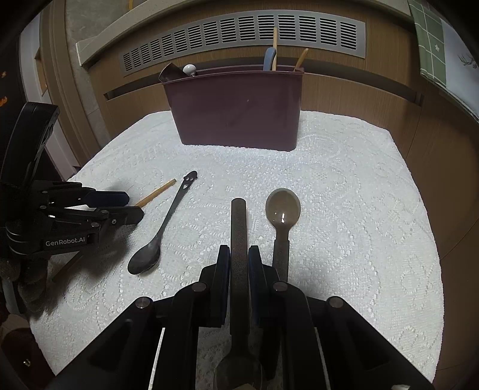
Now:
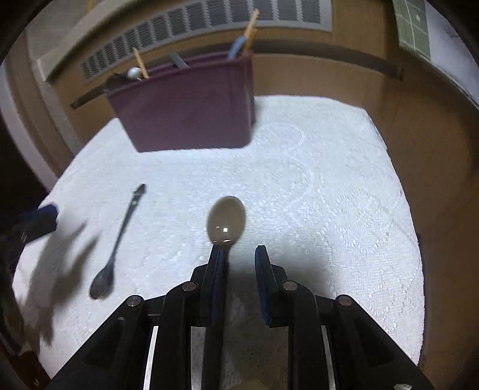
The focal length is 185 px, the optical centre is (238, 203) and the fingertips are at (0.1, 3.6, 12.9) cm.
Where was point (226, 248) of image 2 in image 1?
[286, 229]
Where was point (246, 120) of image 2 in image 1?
[296, 128]
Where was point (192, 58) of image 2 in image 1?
[241, 66]
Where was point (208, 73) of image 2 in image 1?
[268, 81]
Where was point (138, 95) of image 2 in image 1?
[194, 88]
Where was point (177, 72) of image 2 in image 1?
[235, 74]
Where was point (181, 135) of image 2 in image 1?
[233, 133]
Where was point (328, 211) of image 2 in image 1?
[365, 208]
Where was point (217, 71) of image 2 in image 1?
[275, 79]
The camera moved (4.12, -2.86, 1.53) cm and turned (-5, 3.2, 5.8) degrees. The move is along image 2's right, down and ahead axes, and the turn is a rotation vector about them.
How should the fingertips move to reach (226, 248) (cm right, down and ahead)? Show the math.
Match in image 1: (286, 229)
Lens distortion: small
Without the rotation = (286, 229) rotated by (5, -3.2, -5.8) degrees = (276, 208)
Shift in x = 276 - 226 = 50 px
Pixels from centre = 276 - 238 = 38 px
Depth = (focal length × move right - pixels from centre × move ahead) / shift = (185 × 4.12 - 38 × 1.53) / 50 = (762.2 - 58.14) / 50 = 704.06 / 50 = 14.1 cm
Right of the camera = (x - centre x) × depth / focal length = (226 - 238) × 14.1 / 185 = -0.9 cm
Down from the camera = (y - centre y) × depth / focal length = (248 - 203) × 14.1 / 185 = 3.4 cm
From the fingertips = (right, down, depth) - fingertips = (-0.9, 3.4, 14.1) - (0.1, 3.6, 12.9) = (-1.0, -0.2, 1.2) cm
Is that point where the fingertips would close? maybe
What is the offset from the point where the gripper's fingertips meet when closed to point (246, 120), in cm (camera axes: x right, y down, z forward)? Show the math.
Match in image 1: (296, 128)
Lens distortion: too large to triangulate
Depth ≈ 18.7 cm
Right of the camera ≈ 0.9 cm
Down from the camera ≈ -9.0 cm
From the fingertips = (right, down, depth) - fingertips = (0.9, -9.0, 18.7) - (0.1, 3.6, 12.9) = (0.8, -12.6, 5.8) cm
Is that point where the fingertips would close? no
